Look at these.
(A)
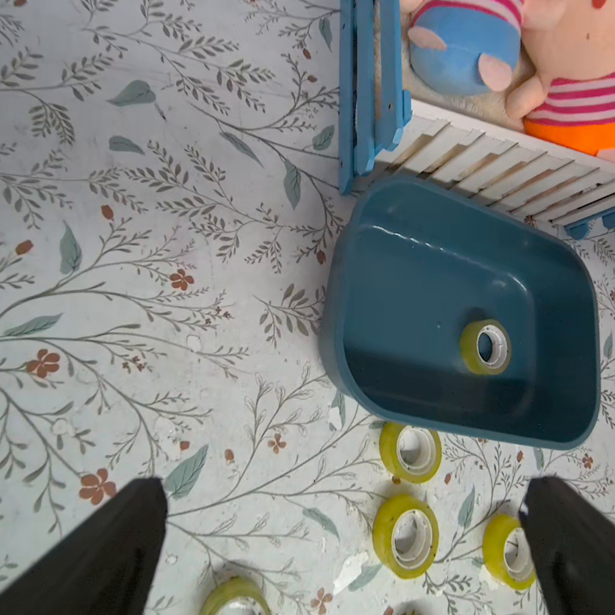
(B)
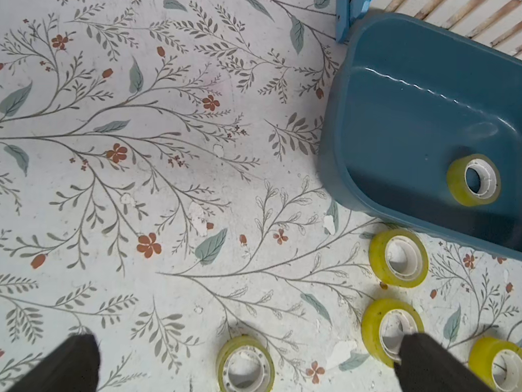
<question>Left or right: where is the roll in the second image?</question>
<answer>Right</answer>
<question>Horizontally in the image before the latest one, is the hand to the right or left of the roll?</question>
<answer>Left</answer>
